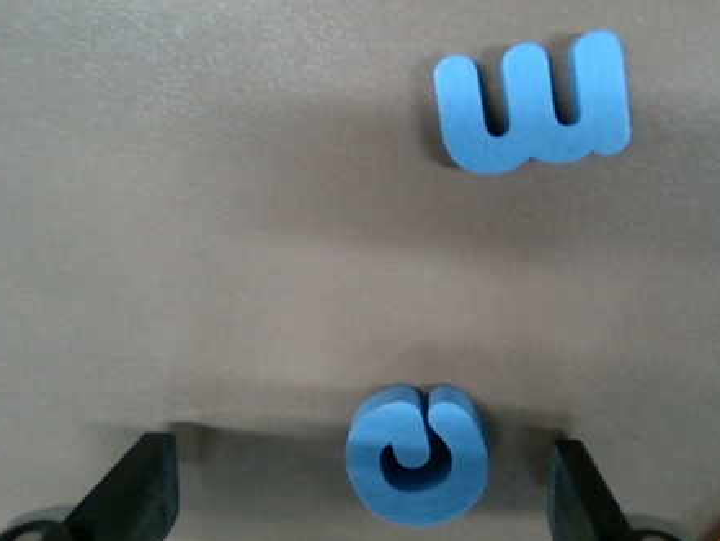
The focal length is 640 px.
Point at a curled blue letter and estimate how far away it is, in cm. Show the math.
Location: (418, 455)
Edge pixels: (346, 456), (487, 456)
Size in the image = 487 − 346 = 141 px
Actual size ≈ 3.1 cm
Depth = focal length × actual size ÷ size in the image = 640 × 3.1 ÷ 141 = 14.1 cm
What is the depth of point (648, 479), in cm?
14.7
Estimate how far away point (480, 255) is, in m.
0.139
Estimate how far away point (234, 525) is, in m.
0.154
